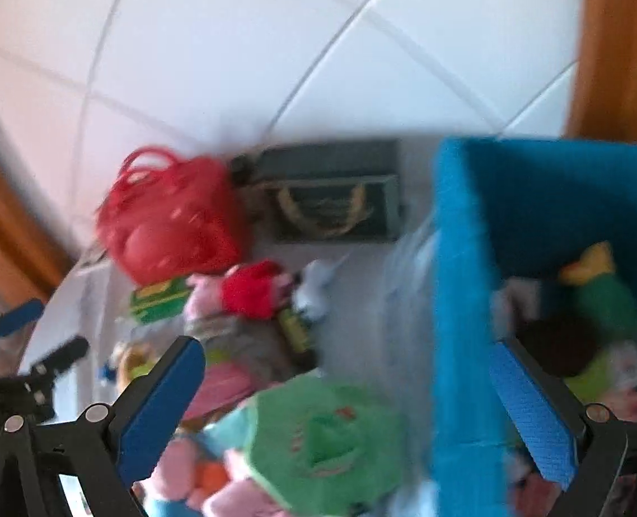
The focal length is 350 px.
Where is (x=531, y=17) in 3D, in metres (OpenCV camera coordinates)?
(0.401, -0.459, 0.451)

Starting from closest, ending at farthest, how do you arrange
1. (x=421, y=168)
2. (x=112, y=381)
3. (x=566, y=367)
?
(x=566, y=367)
(x=112, y=381)
(x=421, y=168)

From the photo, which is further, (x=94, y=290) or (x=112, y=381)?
(x=94, y=290)

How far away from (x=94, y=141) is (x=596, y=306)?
103.4 centimetres

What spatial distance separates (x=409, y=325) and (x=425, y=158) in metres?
0.380

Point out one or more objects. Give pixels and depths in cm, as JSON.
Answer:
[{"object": "blue fabric bin", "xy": [460, 304], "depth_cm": 27.9}]

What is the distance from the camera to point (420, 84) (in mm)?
590

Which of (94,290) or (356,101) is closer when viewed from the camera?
(356,101)

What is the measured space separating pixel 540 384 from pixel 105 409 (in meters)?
0.114

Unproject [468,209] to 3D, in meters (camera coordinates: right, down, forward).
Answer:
(0.145, -0.047, 0.313)

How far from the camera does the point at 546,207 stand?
0.444 meters

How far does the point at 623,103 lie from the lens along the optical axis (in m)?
0.469

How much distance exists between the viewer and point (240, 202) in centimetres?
67.8

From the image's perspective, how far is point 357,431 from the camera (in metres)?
0.414

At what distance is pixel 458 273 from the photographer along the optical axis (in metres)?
0.302

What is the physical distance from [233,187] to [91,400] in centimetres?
55.3

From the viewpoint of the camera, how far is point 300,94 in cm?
61.2

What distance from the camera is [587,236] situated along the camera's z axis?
0.463 metres
